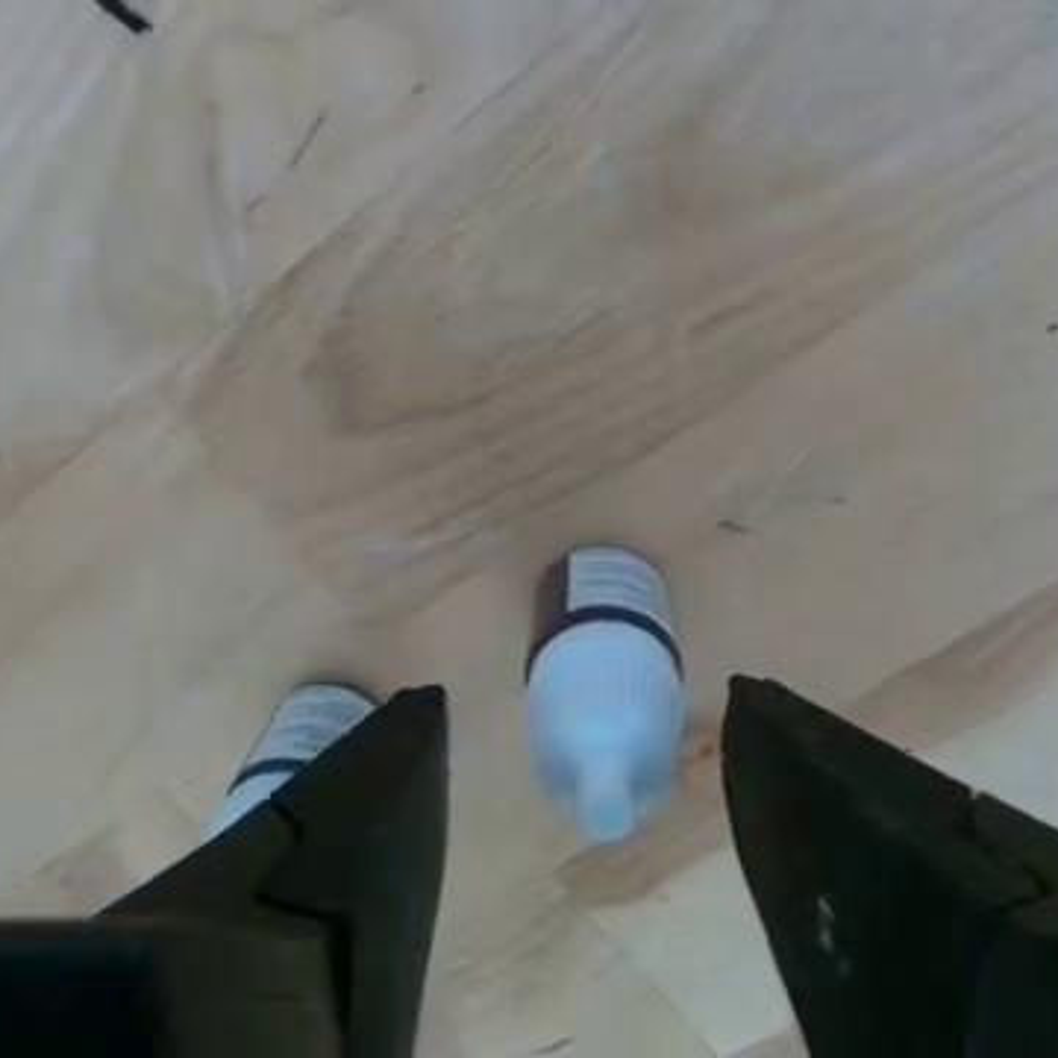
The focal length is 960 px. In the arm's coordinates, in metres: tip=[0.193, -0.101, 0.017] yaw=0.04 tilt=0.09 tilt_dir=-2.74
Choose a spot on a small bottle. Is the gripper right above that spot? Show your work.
Small bottle: at (603, 659)
Going straight down, the gripper lands at: (577, 704)
Gap right in the image ≈ 0.002 m
Gap up in the image ≈ 0.009 m
Image right, in the arm's axes = (cos(yaw), sin(yaw)) = (cos(0.04), sin(0.04)) = (0.999, 0.040)
Image up, in the arm's axes = (-sin(yaw), cos(yaw)) = (-0.040, 0.999)
Move = gap right · image right + gap up · image up = 0.002 · (0.999, 0.040) + 0.009 · (-0.040, 0.999) = (0.002, 0.009) m
New position = tip + move = (0.193, -0.101) + (0.002, 0.009) = (0.195, -0.092) m
Length of the move = √(0.002² + 0.009²) = 0.009 m
Lined up (within 0.02 m)? 0.009 < 0.02, so yes
